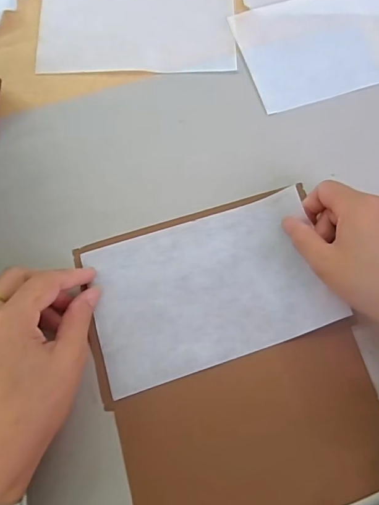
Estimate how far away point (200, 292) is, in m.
0.316
